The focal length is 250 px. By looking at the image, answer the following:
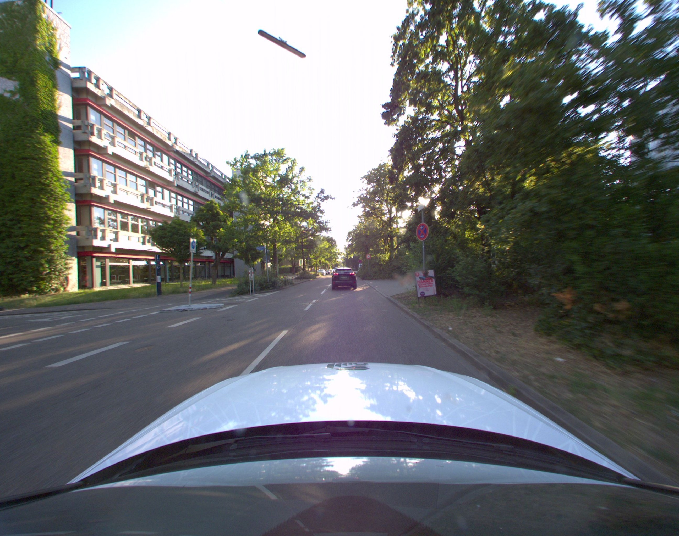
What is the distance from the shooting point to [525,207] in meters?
3.94

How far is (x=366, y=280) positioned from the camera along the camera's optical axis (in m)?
27.5

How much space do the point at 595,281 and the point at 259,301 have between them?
1258 cm

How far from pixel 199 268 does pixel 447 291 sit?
1821 inches

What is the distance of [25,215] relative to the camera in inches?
666

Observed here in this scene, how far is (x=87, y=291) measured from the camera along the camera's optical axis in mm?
21259

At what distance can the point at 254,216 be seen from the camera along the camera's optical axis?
22189 millimetres

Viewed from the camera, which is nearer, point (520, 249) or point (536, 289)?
point (536, 289)

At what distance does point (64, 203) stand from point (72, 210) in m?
1.48

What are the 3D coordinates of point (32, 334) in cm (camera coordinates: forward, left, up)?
(764, 936, -201)

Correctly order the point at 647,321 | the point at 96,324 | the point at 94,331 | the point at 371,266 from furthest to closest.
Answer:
the point at 371,266, the point at 96,324, the point at 94,331, the point at 647,321

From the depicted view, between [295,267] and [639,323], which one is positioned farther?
[295,267]

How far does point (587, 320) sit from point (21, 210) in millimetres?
28665

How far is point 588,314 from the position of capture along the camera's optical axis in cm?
374

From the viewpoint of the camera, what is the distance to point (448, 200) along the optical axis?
8817 millimetres

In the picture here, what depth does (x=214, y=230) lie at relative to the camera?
934 inches

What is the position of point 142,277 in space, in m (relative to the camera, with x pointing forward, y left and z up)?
(33.34, 26.52, -1.38)

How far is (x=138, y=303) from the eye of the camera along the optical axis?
49.1 feet

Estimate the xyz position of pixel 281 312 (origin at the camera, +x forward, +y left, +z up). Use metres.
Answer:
(9.40, 2.31, -1.67)

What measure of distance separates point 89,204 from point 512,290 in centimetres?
3033

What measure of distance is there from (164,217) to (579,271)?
36.1 meters

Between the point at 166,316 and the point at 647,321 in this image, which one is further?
the point at 166,316

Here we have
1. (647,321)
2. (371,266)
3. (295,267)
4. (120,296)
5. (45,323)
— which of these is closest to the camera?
(647,321)
